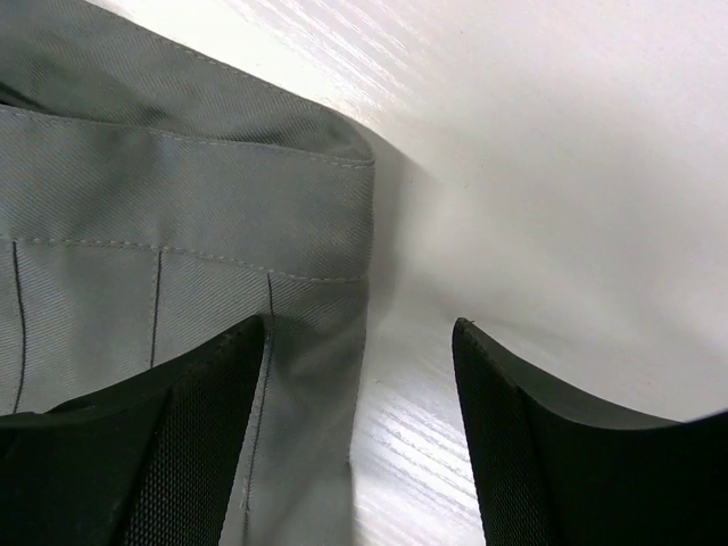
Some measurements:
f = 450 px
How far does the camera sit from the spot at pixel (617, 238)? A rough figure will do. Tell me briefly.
Approximately 15 cm.
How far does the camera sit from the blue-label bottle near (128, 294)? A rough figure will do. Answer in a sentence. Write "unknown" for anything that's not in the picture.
unknown
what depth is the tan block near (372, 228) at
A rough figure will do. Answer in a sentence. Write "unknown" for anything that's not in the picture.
unknown
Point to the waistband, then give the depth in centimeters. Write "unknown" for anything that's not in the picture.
(226, 193), 14 cm
